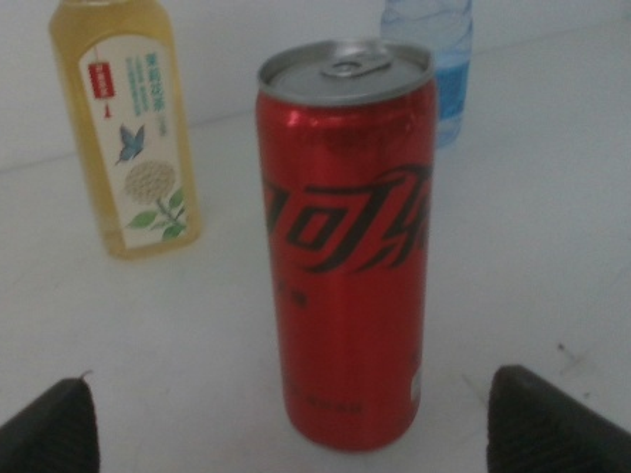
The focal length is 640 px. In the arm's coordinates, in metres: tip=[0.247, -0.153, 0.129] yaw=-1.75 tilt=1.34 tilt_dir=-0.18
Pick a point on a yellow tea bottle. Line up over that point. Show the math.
Yellow tea bottle: at (128, 128)
Spot straight below the gripper: below the image
Error right in the image ≈ -0.077 m
Error up in the image ≈ 0.240 m
Image right, in the arm's axes = (cos(yaw), sin(yaw)) = (cos(-1.75), sin(-1.75)) = (-0.178, -0.984)
Image up, in the arm's axes = (-sin(yaw), cos(yaw)) = (0.984, -0.178)
Move = error right × image right + error up × image up = -0.077 × (-0.178, -0.984) + 0.240 × (0.984, -0.178) = (0.250, 0.033) m
Target = tip + move = (0.247, -0.153) + (0.250, 0.033) = (0.497, -0.120) m
Length of the move = √(0.250² + 0.033²) = 0.252 m
Lined up before moving (within 0.02 m)? 0.252 ≥ 0.02, so no
